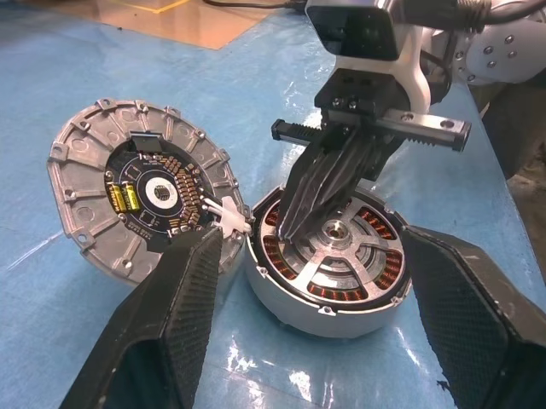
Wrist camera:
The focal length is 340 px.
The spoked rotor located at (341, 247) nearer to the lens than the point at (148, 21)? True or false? true
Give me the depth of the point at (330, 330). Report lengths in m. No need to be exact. approx. 0.15 metres
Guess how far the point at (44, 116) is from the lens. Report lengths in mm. approx. 286 millimetres
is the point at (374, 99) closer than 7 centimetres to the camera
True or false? false
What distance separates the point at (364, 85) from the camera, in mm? approx. 173 millimetres
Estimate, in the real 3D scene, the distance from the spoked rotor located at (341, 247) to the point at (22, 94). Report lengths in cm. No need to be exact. approx. 33 centimetres
